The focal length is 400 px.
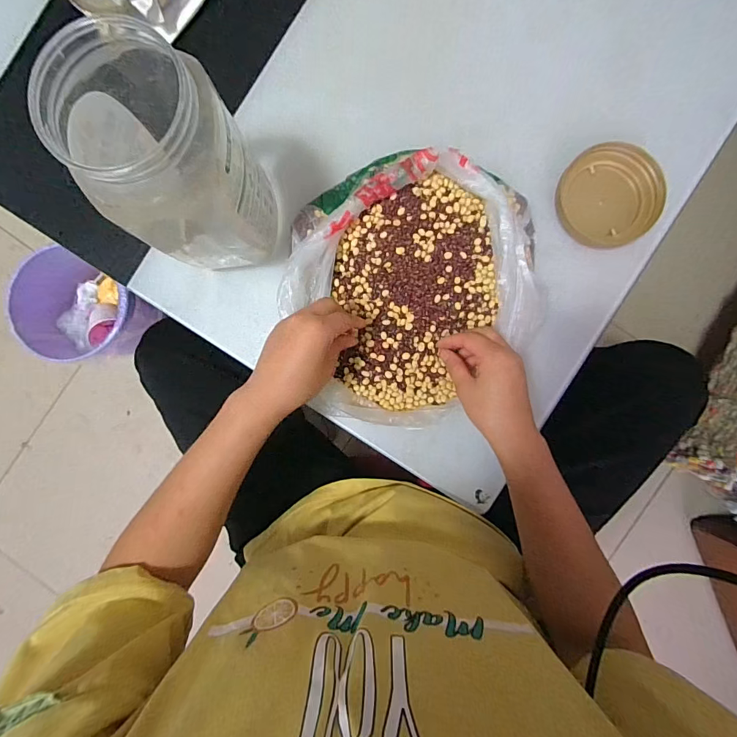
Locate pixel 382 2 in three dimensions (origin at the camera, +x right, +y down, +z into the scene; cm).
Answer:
(1.7, -44.2, 48.2)

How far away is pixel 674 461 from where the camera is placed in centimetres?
66.4

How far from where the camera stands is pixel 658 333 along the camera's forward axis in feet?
3.013

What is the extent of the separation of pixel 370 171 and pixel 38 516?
3.385 feet

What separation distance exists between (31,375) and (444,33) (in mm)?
1073

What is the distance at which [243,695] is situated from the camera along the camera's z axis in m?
0.216

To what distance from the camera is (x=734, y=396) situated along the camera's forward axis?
63.0cm

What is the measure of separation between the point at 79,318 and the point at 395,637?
812mm

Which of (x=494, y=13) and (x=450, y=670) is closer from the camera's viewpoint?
(x=450, y=670)

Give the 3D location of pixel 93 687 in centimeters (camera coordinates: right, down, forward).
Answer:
(-15.3, 17.7, 22.3)

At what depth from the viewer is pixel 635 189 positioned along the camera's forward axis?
1.491 ft

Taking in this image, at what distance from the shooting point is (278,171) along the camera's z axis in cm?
47.7

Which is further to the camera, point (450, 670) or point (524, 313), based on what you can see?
point (524, 313)

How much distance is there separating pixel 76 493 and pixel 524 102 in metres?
1.119

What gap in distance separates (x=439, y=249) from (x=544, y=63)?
279mm

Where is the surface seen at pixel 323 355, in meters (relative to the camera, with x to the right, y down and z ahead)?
(-0.040, -0.011, 0.353)

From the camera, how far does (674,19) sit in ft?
1.551

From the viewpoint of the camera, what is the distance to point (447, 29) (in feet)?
1.570

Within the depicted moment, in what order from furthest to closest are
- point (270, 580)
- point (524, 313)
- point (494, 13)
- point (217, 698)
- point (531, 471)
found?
point (494, 13), point (524, 313), point (531, 471), point (270, 580), point (217, 698)

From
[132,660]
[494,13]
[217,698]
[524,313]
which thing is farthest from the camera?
[494,13]

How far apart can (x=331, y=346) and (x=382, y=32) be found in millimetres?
410

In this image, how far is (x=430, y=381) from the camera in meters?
0.444

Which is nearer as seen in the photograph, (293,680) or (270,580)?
(293,680)
